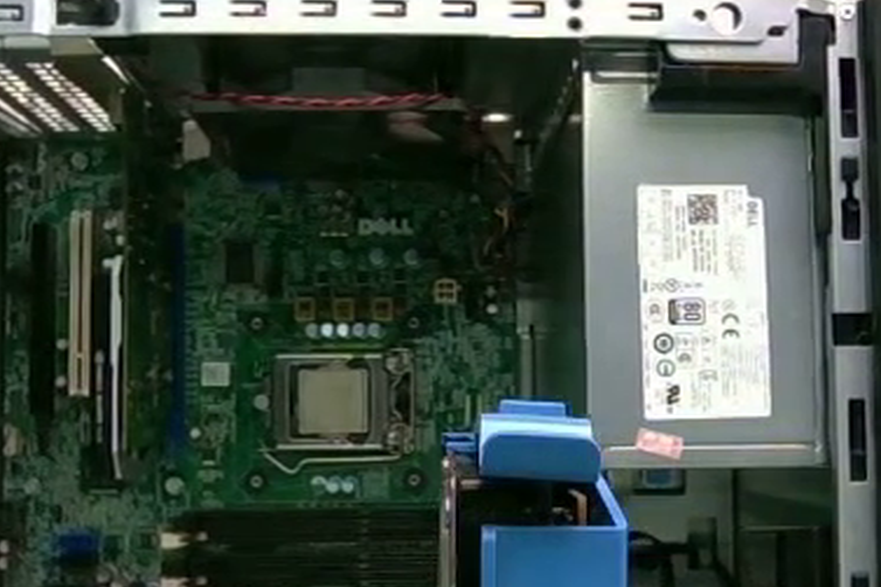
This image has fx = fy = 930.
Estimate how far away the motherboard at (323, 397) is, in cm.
43.8
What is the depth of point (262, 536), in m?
0.432
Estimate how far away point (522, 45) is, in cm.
30.0
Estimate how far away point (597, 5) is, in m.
0.293
